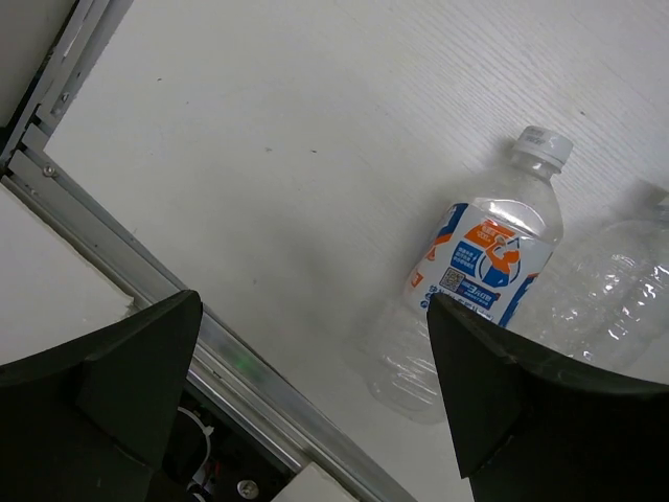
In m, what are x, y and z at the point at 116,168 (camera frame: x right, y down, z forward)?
(-0.175, -0.072, 0.339)

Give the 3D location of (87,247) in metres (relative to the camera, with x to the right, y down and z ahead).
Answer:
(-0.222, -0.007, 0.378)

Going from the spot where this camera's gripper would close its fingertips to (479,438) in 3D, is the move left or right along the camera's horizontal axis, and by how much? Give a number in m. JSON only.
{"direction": "right", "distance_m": 0.042}

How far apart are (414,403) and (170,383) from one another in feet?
0.578

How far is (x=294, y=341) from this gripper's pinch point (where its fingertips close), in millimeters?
195

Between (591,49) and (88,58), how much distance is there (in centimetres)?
37.6

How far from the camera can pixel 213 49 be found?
306mm

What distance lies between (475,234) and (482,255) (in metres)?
0.013

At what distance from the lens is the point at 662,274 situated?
27.2 centimetres

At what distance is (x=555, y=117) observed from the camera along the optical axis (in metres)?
0.270

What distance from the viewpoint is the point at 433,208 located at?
29.6 cm

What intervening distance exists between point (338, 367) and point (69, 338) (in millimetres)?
250

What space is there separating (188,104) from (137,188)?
3.25 inches

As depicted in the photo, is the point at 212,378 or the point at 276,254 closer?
the point at 276,254

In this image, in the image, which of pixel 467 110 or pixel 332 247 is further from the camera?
pixel 332 247

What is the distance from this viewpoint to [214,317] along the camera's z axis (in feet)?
1.138

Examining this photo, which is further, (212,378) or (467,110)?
(212,378)

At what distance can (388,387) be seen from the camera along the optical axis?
26.0 centimetres

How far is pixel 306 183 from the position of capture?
0.311 metres

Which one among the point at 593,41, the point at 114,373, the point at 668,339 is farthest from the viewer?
the point at 668,339

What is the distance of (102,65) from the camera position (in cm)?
32.6

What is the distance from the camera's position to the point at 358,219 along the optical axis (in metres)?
0.308

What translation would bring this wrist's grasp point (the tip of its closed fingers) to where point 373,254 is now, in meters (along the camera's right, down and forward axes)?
(0.041, -0.017, 0.161)

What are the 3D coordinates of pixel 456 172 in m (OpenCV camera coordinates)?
(0.091, -0.058, 0.288)

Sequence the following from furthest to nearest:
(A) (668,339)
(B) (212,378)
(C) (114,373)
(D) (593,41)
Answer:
1. (B) (212,378)
2. (A) (668,339)
3. (D) (593,41)
4. (C) (114,373)

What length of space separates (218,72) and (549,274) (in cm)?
28.3

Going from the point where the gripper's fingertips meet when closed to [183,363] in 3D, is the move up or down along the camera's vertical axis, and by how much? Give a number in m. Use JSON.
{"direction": "down", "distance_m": 0.019}
